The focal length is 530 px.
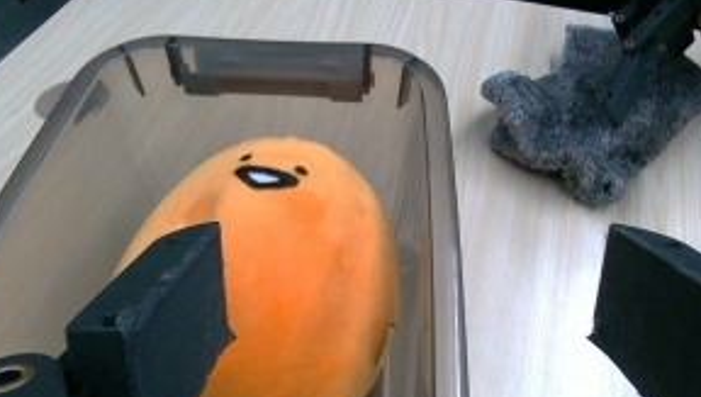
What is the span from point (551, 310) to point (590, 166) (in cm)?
9.4

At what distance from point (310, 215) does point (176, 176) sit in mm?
114

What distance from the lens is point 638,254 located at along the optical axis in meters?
0.087

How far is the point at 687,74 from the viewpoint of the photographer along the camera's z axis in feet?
1.220

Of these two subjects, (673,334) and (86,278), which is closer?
(673,334)

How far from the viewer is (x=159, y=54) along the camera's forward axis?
0.257m

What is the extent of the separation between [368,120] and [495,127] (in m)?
0.147

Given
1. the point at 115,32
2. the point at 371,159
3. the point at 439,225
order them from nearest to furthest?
the point at 439,225, the point at 371,159, the point at 115,32

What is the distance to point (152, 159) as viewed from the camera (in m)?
0.283

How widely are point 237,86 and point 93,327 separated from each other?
8.61 inches

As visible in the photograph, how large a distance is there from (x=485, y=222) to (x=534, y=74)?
16.7 cm

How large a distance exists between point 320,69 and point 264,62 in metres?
0.027

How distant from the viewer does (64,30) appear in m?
0.487

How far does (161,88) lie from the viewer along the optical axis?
266 mm

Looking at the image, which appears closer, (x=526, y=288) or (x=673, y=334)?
(x=673, y=334)

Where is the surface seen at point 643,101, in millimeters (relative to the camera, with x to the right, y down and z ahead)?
(195, -65, 347)

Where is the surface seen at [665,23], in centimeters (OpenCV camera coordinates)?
(19.3, -10.7, 32.0)

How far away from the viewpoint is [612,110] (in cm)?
32.0

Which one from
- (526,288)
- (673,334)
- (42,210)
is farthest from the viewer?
(526,288)

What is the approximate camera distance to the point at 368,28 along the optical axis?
1.590ft

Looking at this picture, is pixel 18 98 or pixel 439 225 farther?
pixel 18 98

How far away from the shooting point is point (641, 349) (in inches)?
3.42

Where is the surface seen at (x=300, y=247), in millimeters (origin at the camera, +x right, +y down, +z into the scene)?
(-20, 19, 209)
